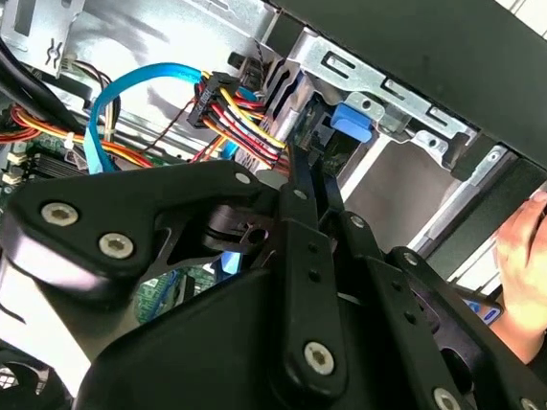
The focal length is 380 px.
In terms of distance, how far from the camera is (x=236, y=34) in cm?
27.7

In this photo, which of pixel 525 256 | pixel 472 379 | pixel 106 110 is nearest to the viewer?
pixel 472 379

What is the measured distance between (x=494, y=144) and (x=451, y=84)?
37mm

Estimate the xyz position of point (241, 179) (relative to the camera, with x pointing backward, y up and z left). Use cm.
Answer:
(-11.0, 0.7, 0.9)

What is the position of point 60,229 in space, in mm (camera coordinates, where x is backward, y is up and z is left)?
(-67, -4, 38)

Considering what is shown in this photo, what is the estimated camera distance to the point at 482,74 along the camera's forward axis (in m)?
0.132

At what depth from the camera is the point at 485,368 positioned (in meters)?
0.088

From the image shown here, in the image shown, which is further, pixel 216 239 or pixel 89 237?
pixel 216 239

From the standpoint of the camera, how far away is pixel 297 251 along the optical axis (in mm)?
88

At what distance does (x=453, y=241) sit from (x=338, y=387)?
13.2 cm

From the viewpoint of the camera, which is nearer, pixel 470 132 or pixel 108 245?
pixel 108 245

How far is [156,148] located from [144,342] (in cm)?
27.8

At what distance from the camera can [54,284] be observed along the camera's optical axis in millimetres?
68

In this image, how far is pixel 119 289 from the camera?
0.068 meters

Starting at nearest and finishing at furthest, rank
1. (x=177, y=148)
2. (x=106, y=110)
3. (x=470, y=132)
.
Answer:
(x=470, y=132) < (x=106, y=110) < (x=177, y=148)

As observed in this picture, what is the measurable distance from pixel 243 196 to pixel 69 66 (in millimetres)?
204

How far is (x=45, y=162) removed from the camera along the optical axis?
0.297 metres

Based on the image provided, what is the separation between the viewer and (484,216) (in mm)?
165

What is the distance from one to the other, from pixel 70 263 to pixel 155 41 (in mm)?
254

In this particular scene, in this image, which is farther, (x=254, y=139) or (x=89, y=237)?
(x=254, y=139)

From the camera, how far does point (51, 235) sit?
0.213 feet

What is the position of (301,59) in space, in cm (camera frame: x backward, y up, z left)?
(-12.9, 5.0, -1.0)

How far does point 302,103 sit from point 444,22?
63 mm
